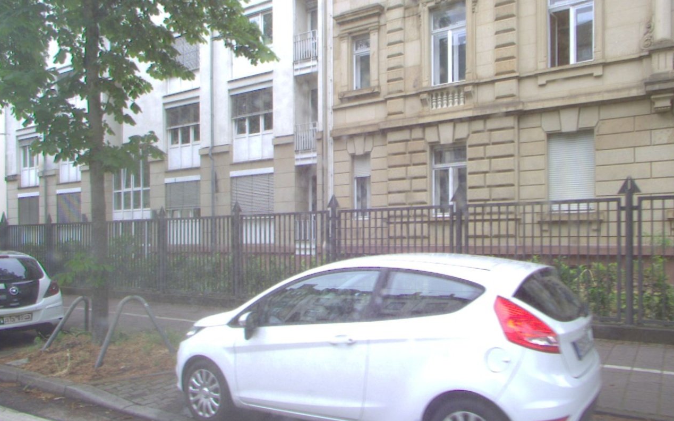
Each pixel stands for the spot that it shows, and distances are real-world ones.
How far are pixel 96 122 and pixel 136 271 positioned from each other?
296 inches

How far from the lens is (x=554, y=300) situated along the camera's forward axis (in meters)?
4.03

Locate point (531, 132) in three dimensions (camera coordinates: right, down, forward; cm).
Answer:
(516, -198, 1365)

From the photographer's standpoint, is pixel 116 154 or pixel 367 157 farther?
pixel 367 157

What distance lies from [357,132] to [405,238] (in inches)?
143

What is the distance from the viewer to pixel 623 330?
6918mm

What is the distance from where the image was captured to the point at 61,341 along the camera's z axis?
7282mm

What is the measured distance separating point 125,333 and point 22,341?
8.20 ft

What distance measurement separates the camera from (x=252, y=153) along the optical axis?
1965 centimetres

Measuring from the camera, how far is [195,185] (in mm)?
21161

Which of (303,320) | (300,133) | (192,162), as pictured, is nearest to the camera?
(303,320)

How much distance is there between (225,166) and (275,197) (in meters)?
2.77

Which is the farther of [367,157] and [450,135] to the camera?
[367,157]

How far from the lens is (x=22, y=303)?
27.9 feet

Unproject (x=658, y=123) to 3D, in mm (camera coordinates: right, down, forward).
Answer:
(7571, -1960, 11972)

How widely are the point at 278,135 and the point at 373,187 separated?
4.29 metres

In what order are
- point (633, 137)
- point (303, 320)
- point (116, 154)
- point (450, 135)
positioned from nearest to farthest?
point (303, 320), point (116, 154), point (633, 137), point (450, 135)

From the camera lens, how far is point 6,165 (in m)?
36.6

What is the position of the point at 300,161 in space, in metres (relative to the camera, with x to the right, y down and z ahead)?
(-1.21, -1.61, 18.11)

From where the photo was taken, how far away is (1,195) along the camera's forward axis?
3623 cm

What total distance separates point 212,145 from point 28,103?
549 inches

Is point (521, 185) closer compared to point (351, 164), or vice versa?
point (521, 185)

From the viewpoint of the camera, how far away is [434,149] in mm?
15362
